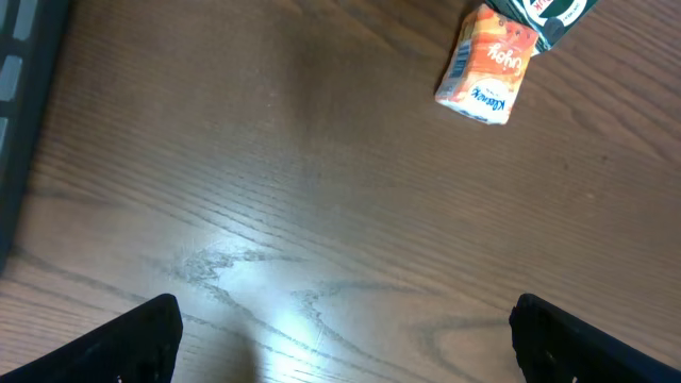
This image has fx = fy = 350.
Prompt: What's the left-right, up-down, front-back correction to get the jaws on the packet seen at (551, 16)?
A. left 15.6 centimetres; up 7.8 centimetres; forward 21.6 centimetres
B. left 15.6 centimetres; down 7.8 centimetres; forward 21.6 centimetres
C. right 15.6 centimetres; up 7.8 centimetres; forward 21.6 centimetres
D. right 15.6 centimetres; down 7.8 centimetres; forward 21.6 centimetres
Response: C

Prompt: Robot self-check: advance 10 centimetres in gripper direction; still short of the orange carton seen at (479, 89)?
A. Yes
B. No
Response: A

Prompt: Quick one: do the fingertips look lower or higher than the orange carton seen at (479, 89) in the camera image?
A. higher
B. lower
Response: B

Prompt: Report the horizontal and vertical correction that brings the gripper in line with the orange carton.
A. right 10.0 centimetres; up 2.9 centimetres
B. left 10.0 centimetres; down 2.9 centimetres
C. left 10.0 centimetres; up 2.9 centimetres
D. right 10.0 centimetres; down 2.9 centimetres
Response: A

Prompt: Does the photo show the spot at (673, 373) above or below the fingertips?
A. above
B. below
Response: B

